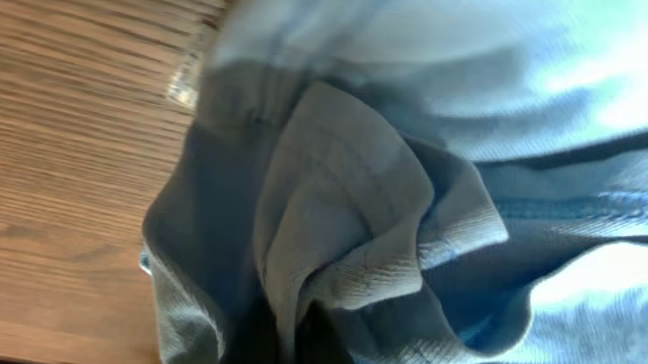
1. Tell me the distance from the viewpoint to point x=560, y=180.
roughly 12.3 cm
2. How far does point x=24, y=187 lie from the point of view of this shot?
roughly 14.8 cm
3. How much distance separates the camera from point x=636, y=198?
roughly 12.2 cm
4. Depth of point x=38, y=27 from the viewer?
roughly 9.9 cm
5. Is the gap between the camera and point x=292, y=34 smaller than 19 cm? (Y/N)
Y
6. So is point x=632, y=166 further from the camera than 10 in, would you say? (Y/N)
N
